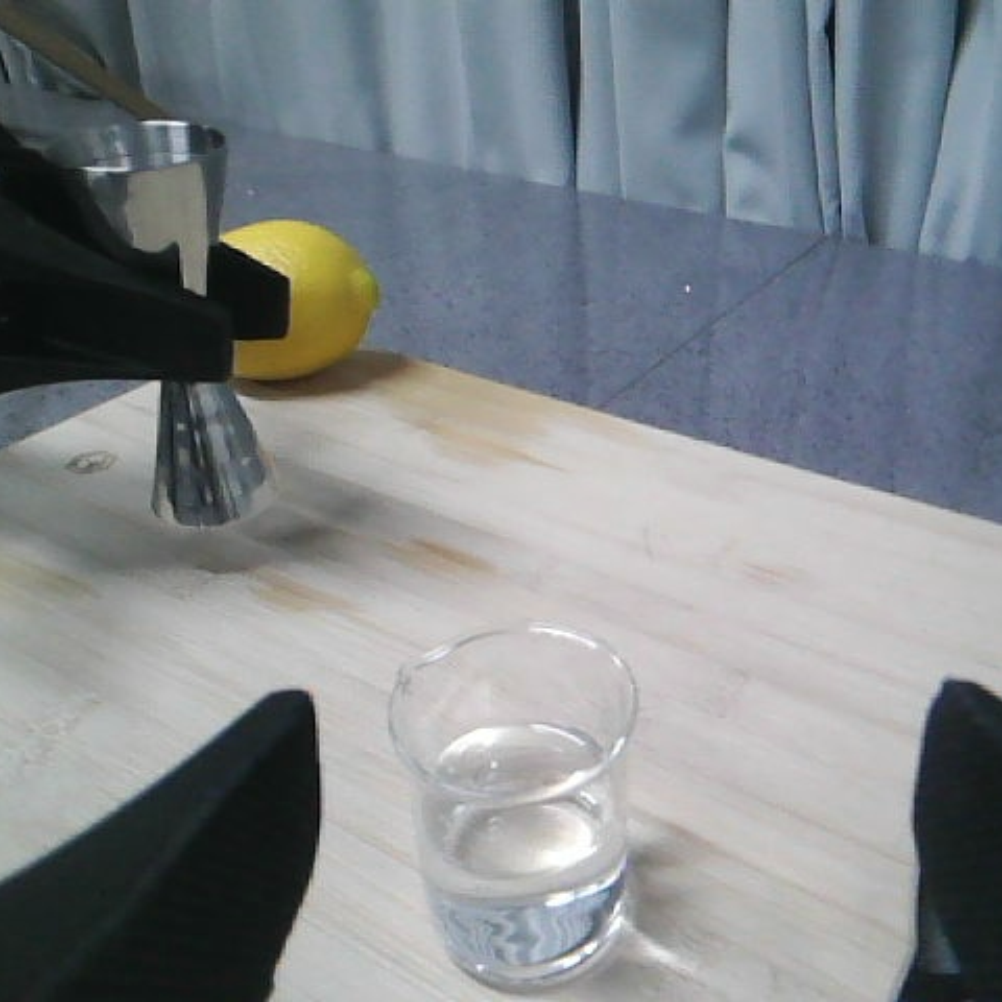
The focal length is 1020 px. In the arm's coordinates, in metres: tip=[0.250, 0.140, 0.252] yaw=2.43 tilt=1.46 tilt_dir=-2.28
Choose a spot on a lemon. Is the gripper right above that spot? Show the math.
Lemon: at (337, 293)
Going straight down, the gripper lands: below the image
Error right in the image: about -0.120 m
Error up in the image: about 0.327 m
Image right, in the arm's axes = (cos(yaw), sin(yaw)) = (cos(2.43), sin(2.43)) = (-0.757, 0.653)
Image up, in the arm's axes = (-sin(yaw), cos(yaw)) = (-0.653, -0.757)
Move = error right * image right + error up * image up = -0.120 * (-0.757, 0.653) + 0.327 * (-0.653, -0.757) = (-0.123, -0.326) m
New position = tip + move = (0.250, 0.140) + (-0.123, -0.326) = (0.127, -0.186) m
Distance to move = sqrt((-0.123)^2 + (-0.326)^2) = 0.348 m
Lined up (within 0.02 m)? 0.348 >= 0.02, so no
